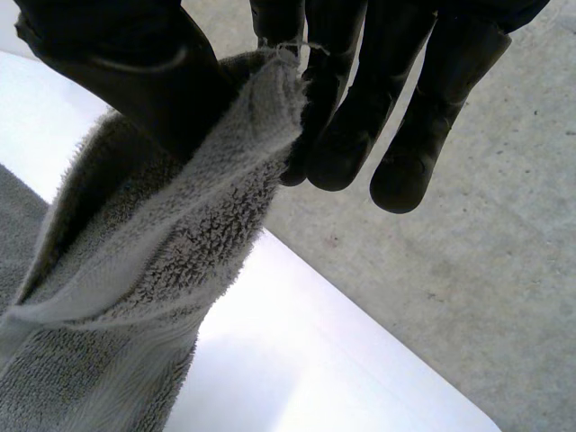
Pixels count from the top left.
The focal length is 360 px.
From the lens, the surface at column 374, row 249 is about 0.67 meters away.
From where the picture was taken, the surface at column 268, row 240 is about 0.71 meters away.
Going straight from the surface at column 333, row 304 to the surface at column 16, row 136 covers 0.60 meters.
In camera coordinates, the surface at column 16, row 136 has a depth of 0.56 meters.
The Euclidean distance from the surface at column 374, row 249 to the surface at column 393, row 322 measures 0.14 meters.
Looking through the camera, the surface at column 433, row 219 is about 0.63 meters away.
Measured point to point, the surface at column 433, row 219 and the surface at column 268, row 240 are 0.31 meters apart.
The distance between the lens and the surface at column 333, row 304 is 0.65 meters.
